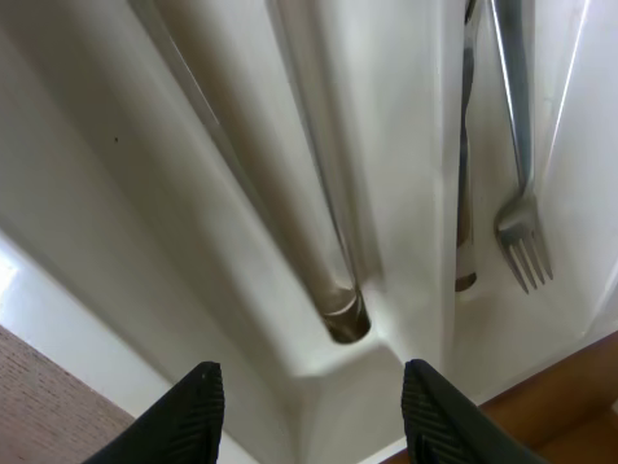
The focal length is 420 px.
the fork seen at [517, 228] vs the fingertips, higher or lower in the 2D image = higher
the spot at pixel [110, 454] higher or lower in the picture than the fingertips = lower
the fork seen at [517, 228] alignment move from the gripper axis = right by 4.3 inches / down by 1.0 inches
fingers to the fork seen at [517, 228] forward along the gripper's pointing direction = 5.3 inches
